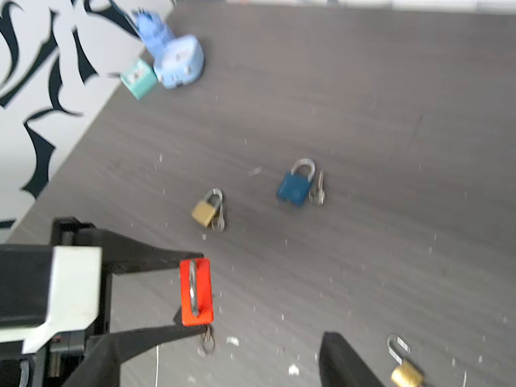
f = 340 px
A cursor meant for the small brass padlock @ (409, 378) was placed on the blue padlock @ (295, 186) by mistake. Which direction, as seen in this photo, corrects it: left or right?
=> right
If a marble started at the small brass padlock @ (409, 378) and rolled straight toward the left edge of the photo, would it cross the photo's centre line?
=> yes
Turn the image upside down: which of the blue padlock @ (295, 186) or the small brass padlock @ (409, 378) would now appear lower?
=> the blue padlock
